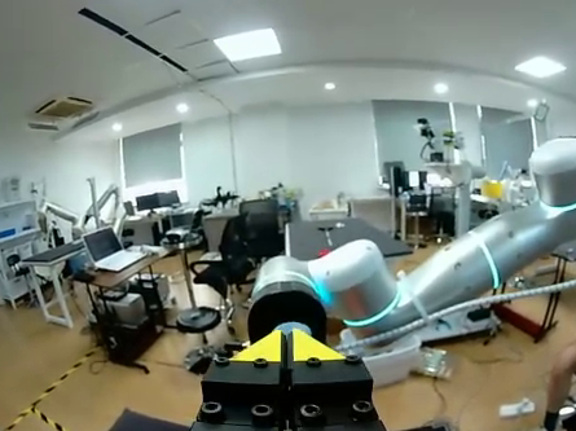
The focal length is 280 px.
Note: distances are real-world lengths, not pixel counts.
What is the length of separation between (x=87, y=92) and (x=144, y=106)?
1.026m

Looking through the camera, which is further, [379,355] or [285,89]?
[285,89]

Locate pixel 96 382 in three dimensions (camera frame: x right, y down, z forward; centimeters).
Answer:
(-135.0, 115.4, 130.9)

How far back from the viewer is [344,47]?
261.8cm

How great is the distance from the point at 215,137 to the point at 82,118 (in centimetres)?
256.6

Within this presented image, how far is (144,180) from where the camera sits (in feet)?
17.404

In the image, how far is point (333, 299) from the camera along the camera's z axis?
36.9cm

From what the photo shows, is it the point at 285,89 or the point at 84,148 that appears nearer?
the point at 285,89

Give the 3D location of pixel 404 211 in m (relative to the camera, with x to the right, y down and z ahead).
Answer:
(1.885, -0.076, 4.181)

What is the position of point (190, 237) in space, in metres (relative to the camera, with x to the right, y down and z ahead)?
(-0.821, 0.182, 2.224)

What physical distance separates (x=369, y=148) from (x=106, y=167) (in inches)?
212.06

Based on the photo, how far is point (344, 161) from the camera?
4840 millimetres

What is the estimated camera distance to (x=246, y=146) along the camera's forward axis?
494.6 cm

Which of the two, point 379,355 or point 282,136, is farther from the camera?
point 282,136

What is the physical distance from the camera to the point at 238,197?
4.460 m

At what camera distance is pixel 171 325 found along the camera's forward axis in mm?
2146

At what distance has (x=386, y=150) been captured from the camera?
15.622 ft

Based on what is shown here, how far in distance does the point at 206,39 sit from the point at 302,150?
9.674ft

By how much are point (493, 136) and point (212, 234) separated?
5.663 meters

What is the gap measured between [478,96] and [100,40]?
5.455 meters

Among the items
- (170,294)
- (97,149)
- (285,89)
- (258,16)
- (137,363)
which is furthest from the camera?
(97,149)

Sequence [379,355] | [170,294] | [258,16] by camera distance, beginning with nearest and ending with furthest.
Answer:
[379,355], [258,16], [170,294]

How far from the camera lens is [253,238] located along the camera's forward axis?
9.766 ft
